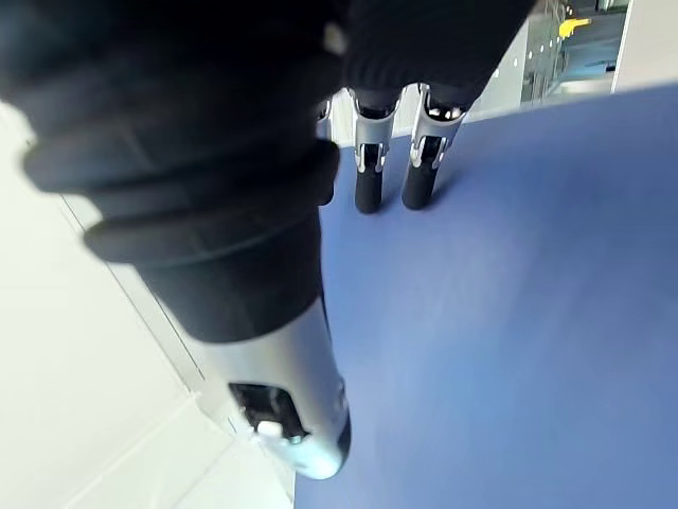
[request] Between the spot at pixel x=609, y=194 and the spot at pixel x=252, y=122, what's closest to the camera?
[reply] The spot at pixel x=252, y=122.
[request] From the camera, how far is the spot at pixel x=605, y=179?
[reply] ~13.6 centimetres.
[request] From where this photo was taken, how far away is the spot at pixel x=353, y=65?
[reply] ~9.6 centimetres.
[request] Estimate how far from the lens the spot at pixel x=140, y=46 is.
[reply] ~3.5 centimetres.
[request] Which has the larger depth value, the spot at pixel x=380, y=418 or the spot at pixel x=671, y=383?
[reply] The spot at pixel x=380, y=418.
[request] I'd like to know the distance between the spot at pixel x=609, y=194 and the spot at pixel x=671, y=383.
[reply] ~7.6 centimetres.
[request] Measure how far the spot at pixel x=353, y=65 and the spot at pixel x=252, y=122 are from each other.
[reply] ~7.1 centimetres.
[request] Please give distance of the spot at pixel x=380, y=418 from the spot at pixel x=140, y=46.
[reply] ~15.4 centimetres.
